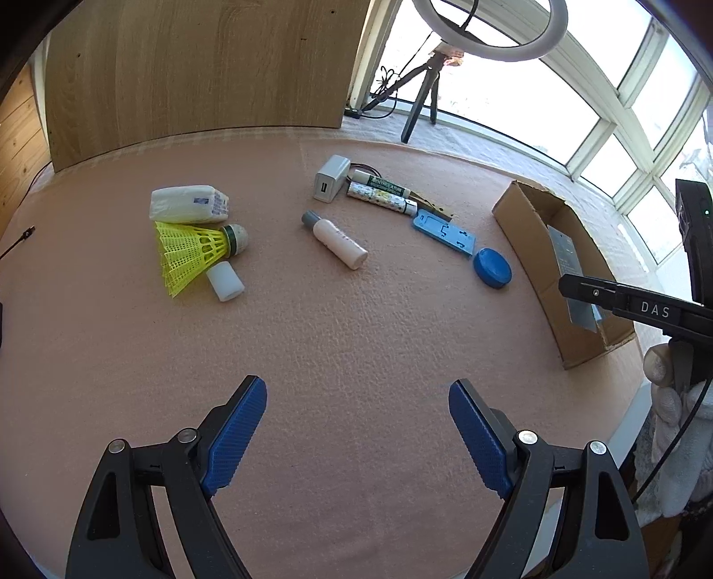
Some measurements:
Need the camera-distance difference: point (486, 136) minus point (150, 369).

Approximately 431 mm.

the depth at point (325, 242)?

Approximately 240 mm.

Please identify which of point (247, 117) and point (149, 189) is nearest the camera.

Point (149, 189).

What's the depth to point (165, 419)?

Approximately 143 mm.

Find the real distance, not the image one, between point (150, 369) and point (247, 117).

Approximately 378 mm.

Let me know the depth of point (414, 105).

Approximately 384 mm.

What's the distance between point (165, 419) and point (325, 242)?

Approximately 197 mm.

